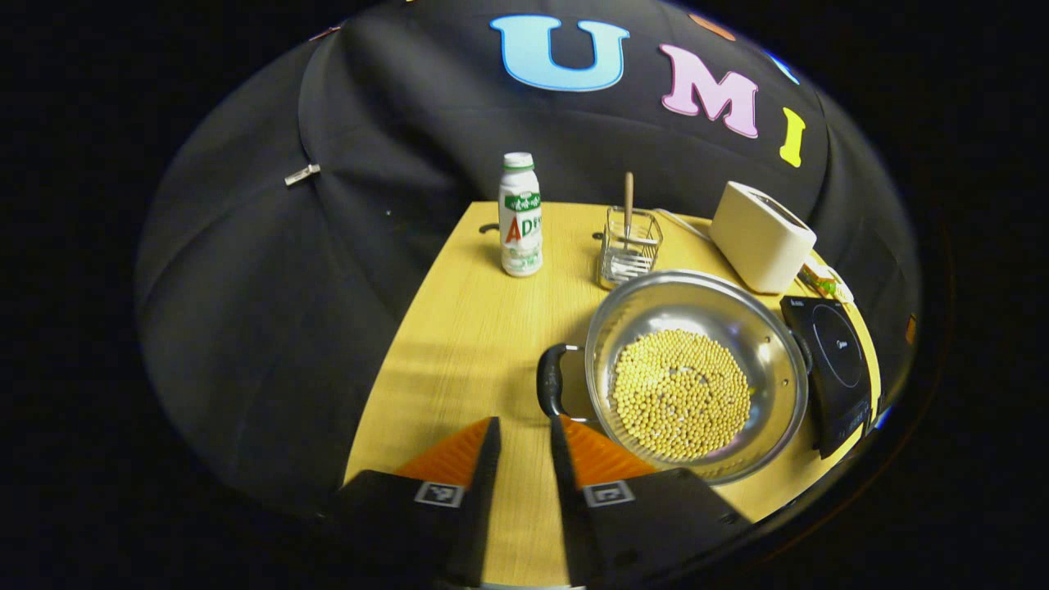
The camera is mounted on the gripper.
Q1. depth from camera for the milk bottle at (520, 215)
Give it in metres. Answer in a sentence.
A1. The z-distance from the camera to the milk bottle at (520, 215) is 0.312 m.

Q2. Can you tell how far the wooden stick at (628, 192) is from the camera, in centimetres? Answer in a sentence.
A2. The wooden stick at (628, 192) lies at roughly 35.6 cm from the camera.

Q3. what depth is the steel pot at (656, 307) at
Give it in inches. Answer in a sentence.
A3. Looking through the camera, the steel pot at (656, 307) is about 12.3 in away.

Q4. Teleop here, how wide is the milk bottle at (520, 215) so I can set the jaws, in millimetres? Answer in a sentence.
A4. A gripper closing on the milk bottle at (520, 215) needs an opening of about 54 mm.

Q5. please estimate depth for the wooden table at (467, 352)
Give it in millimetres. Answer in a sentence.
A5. The z-distance from the camera to the wooden table at (467, 352) is 297 mm.

